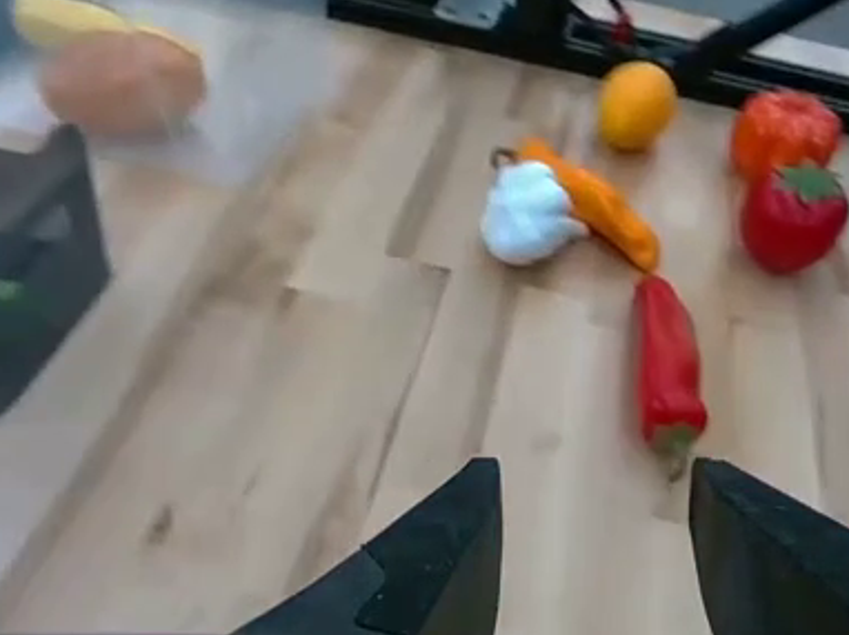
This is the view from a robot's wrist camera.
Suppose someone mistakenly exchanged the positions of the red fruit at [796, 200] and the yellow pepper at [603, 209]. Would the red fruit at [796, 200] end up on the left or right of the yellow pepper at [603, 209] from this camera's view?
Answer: left
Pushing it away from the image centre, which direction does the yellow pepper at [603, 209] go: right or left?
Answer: right
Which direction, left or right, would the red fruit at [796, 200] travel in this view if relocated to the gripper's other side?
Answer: left
